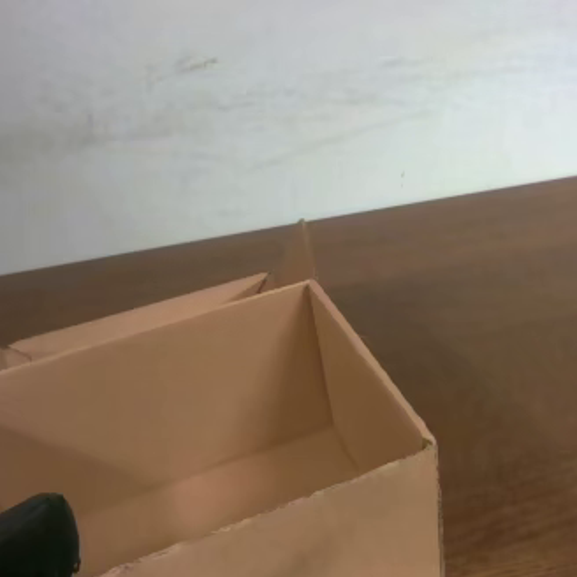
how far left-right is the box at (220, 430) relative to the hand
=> From here, 7.8 centimeters to the left.
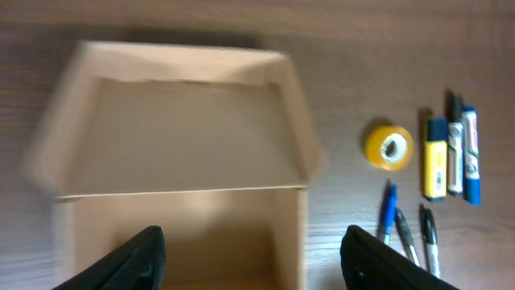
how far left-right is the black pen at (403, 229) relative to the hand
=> From here, 20.0 centimeters to the right.
